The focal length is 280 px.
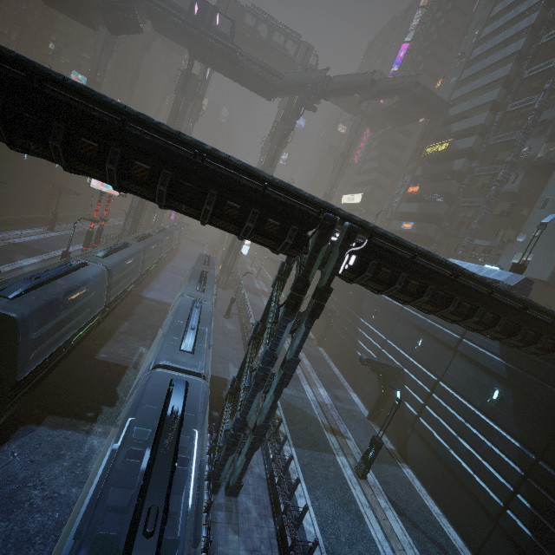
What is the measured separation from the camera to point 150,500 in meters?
5.29

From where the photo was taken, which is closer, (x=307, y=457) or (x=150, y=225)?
(x=307, y=457)

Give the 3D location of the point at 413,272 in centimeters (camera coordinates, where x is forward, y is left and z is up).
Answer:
(1019, -498, 18)

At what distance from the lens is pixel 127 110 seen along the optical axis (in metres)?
6.36

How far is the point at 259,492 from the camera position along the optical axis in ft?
40.4

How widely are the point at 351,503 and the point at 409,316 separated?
13.8 metres

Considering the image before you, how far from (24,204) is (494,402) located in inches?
2020

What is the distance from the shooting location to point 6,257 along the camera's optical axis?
23422mm

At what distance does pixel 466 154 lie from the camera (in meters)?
36.1

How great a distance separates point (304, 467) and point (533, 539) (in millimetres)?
9991

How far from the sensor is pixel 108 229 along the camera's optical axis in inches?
1854

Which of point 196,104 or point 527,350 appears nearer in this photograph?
point 527,350

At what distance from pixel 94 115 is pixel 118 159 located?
1062 millimetres

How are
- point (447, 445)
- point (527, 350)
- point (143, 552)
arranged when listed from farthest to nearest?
point (447, 445)
point (527, 350)
point (143, 552)

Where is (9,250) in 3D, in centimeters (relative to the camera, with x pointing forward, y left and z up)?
(2491, 2401, 245)

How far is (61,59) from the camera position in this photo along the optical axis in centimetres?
6078

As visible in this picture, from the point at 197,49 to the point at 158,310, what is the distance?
3414 centimetres

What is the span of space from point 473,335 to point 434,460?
26.4 ft

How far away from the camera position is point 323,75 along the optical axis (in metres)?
39.6

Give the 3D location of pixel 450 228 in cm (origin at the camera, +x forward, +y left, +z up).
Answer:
(3556, -2217, 628)

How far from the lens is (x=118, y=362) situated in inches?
718

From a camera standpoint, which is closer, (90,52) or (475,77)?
(475,77)

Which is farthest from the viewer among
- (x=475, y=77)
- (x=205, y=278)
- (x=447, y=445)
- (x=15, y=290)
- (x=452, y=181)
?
(x=475, y=77)
